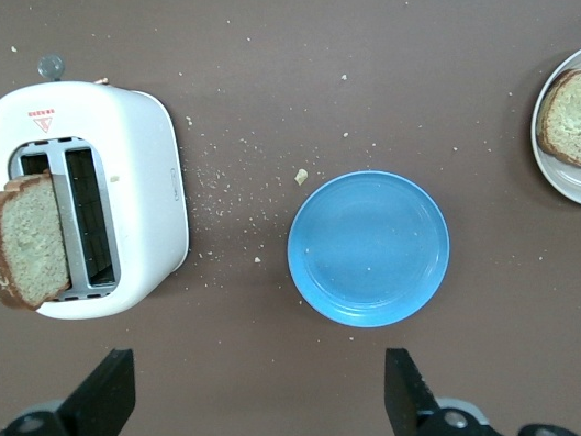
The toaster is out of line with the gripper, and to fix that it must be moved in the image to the right.
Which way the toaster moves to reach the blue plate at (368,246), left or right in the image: right.
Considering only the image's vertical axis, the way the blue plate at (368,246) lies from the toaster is down.
